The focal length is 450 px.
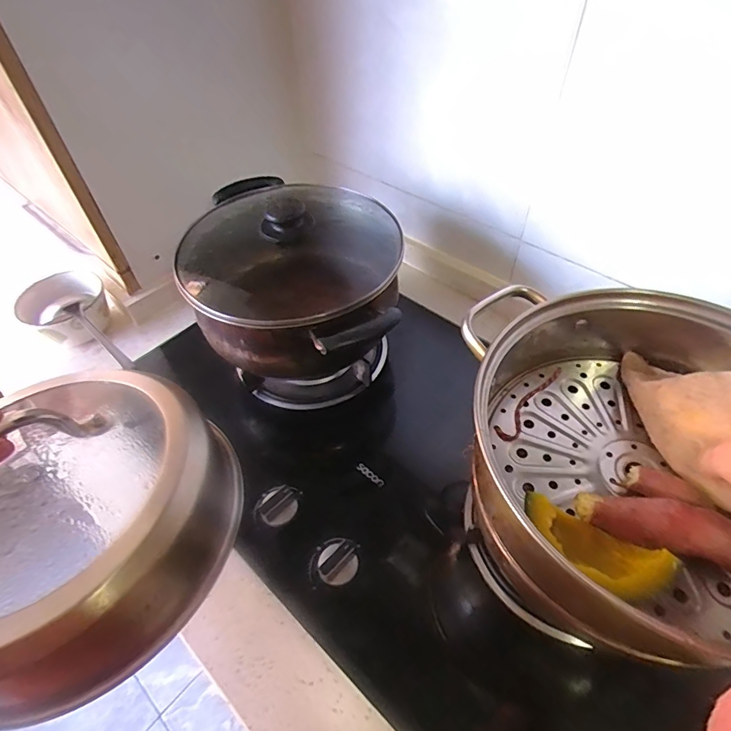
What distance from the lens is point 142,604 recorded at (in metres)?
0.282

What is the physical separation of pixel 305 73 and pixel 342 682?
2.915 feet

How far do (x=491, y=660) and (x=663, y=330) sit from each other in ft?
1.576

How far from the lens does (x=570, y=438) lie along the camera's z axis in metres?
0.377

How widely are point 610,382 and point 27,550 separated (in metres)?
0.465

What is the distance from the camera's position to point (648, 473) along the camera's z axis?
0.333m

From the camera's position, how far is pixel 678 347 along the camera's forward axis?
0.436m

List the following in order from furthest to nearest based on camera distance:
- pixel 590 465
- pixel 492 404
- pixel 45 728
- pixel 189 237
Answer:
pixel 45 728, pixel 189 237, pixel 492 404, pixel 590 465

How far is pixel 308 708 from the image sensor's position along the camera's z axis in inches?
15.22

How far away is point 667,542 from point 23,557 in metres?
0.413

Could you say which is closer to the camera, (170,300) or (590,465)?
(590,465)

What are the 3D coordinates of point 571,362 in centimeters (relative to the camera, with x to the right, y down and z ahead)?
(19.6, -0.3, 42.7)

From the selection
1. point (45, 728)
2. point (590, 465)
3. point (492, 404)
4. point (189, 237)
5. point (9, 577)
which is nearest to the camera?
point (9, 577)

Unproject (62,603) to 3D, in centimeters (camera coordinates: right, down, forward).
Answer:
(-17.4, 13.7, 25.7)

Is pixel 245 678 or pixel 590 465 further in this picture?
pixel 245 678

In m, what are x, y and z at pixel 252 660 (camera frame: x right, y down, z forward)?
(-0.104, 0.271, 0.410)

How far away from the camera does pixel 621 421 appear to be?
1.264 ft

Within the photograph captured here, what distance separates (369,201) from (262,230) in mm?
136

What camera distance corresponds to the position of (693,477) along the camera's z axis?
33.3 cm

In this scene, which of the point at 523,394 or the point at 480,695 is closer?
the point at 523,394

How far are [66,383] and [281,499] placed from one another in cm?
22.4

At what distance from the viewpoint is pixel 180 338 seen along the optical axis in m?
0.639

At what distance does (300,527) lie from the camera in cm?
69.0
